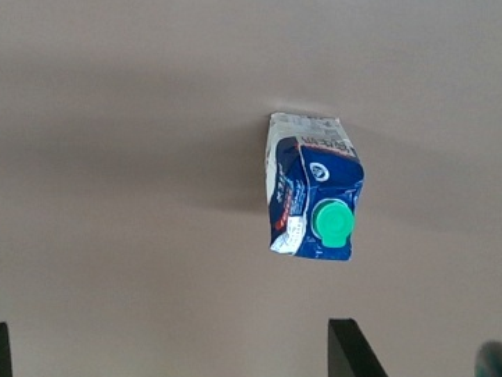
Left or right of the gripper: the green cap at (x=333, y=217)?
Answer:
Right, no doubt.
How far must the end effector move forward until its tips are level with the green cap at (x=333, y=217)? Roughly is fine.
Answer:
25 cm or so.
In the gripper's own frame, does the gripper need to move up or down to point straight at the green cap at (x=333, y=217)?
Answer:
Move down.
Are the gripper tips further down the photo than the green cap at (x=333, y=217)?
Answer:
Yes.
